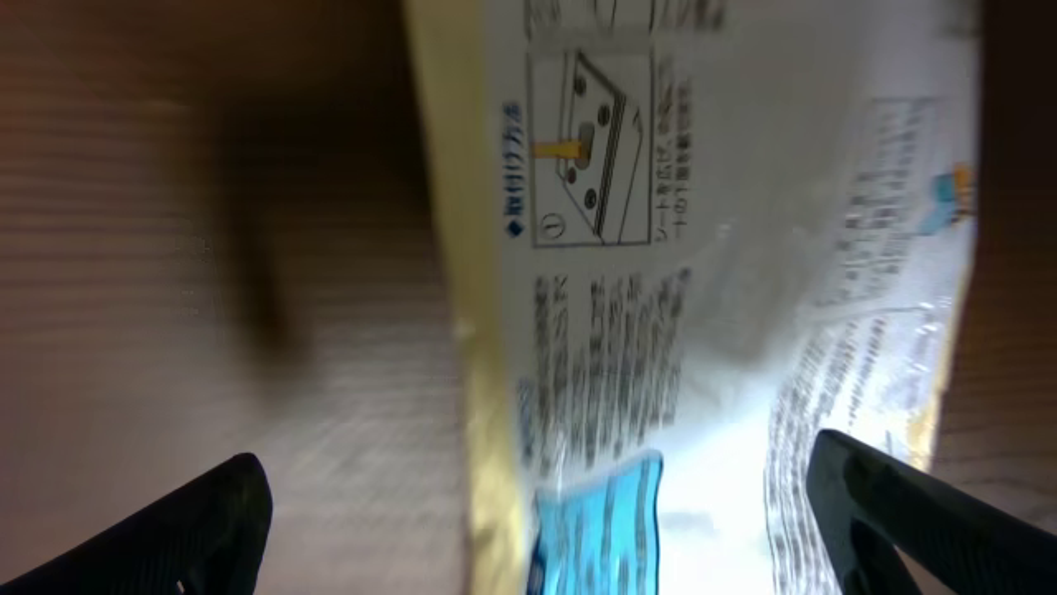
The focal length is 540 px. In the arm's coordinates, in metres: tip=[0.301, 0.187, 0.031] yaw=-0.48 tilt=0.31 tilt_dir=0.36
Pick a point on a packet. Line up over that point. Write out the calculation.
Packet: at (702, 156)
Spot straight below the gripper: (491, 406)
Offset right in the image ≈ 0.051 m
Offset up in the image ≈ 0.060 m
Image right, in the arm's axes = (cos(yaw), sin(yaw)) = (cos(-0.48), sin(-0.48)) = (0.887, -0.462)
Image up, in the arm's axes = (-sin(yaw), cos(yaw)) = (0.462, 0.887)
Move = offset right · image right + offset up · image up = 0.051 · (0.887, -0.462) + 0.060 · (0.462, 0.887) = (0.073, 0.030) m
Target = tip + move = (0.301, 0.187) + (0.073, 0.030) = (0.374, 0.217) m
Distance to move = √(0.073² + 0.030²) = 0.079 m
Lined up to begin with (within 0.02 m)? 0.079 ≥ 0.02, so no
